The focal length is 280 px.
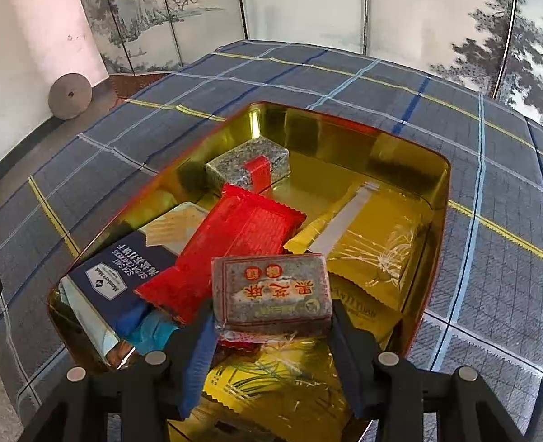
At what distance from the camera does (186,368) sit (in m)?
0.072

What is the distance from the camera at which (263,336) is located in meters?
0.103

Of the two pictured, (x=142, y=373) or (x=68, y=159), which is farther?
(x=68, y=159)

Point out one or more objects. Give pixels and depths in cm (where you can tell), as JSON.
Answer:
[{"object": "gold tin tray", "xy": [441, 207]}, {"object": "navy cracker box", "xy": [118, 276], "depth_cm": 13.7}, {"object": "red band", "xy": [260, 175]}, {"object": "grey wrapped snack block", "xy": [272, 288], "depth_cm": 10.8}, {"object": "red packet", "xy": [239, 240], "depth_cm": 15.7}]

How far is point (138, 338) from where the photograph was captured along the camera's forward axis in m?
0.121

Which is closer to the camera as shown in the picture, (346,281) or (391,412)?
(391,412)

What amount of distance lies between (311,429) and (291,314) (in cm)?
6.0

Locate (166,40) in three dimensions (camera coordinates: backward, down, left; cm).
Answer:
(-122.1, -100.7, 58.0)

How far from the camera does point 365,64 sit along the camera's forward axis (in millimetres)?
422

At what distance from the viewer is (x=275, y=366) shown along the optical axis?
109 millimetres

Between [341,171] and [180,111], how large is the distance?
9.58 inches

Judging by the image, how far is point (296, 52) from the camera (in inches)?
18.91

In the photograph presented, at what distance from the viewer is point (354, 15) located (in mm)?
751

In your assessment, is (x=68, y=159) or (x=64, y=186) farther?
(x=68, y=159)

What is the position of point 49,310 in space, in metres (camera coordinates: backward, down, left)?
(-0.117, 0.051, 0.130)

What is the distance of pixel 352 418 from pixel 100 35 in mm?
2307

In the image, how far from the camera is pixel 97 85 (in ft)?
7.354

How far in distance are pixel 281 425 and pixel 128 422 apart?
0.261 feet
